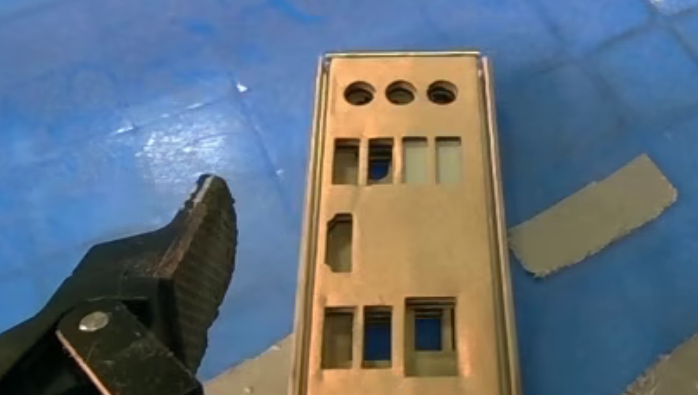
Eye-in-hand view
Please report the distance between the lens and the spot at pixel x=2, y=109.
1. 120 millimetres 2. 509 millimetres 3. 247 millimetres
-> 3
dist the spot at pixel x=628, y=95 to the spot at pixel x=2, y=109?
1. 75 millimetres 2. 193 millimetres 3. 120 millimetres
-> 2
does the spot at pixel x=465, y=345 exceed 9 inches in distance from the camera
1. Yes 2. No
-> 2
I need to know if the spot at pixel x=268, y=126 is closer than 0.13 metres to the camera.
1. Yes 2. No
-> 2
